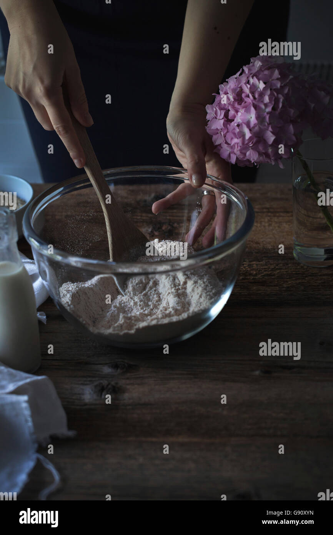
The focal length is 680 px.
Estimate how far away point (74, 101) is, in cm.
81.4
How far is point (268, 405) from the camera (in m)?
0.649
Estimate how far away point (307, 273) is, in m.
0.815
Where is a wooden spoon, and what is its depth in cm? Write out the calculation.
Location: (112, 209)
Edge pixels: (64, 91), (123, 293)
Apparent size = sqrt((123 - 64)**2 + (293 - 91)**2) = 210 px
Real size ~ 24.0 cm
Distance from the camera = focal length * real size / apparent size = 680 * 24.0 / 210 = 77.7 cm
